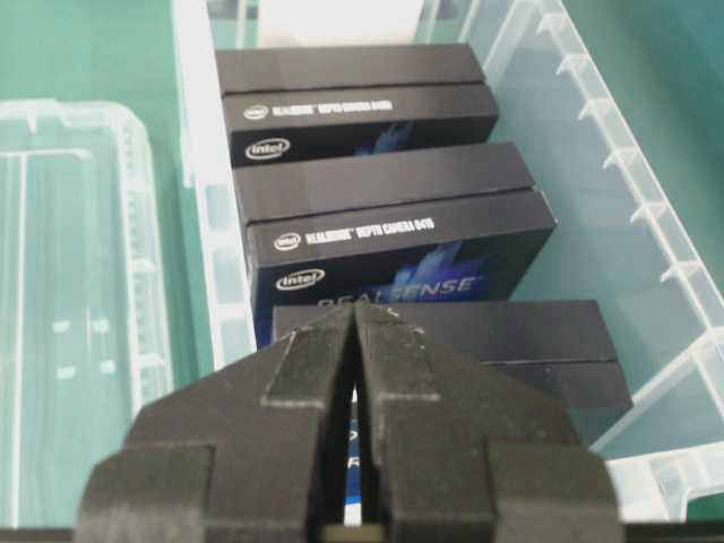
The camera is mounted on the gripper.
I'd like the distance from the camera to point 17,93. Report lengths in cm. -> 50.3cm
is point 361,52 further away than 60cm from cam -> no
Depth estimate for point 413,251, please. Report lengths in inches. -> 13.0in
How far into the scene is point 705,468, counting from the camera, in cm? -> 25.3cm
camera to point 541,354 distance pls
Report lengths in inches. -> 12.0in
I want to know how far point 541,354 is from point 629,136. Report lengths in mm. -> 102mm
